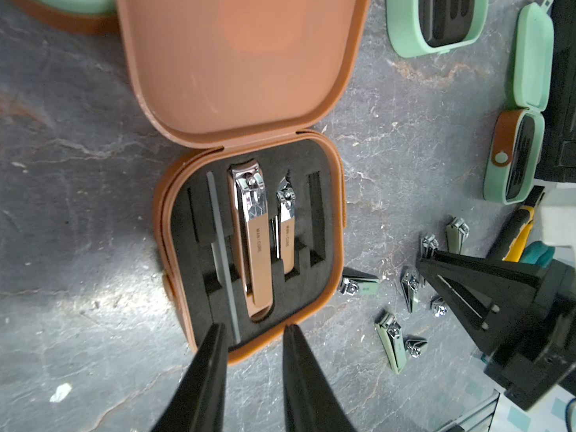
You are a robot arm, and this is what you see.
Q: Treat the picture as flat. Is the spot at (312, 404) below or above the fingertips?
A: below
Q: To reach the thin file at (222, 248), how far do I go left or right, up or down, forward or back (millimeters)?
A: left: 15, then up: 5, then forward: 42
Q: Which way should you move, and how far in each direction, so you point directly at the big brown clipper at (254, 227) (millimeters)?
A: right: 1, then up: 12
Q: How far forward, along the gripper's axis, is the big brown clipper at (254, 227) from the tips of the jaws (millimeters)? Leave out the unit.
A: 49
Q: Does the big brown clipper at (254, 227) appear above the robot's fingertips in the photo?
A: yes
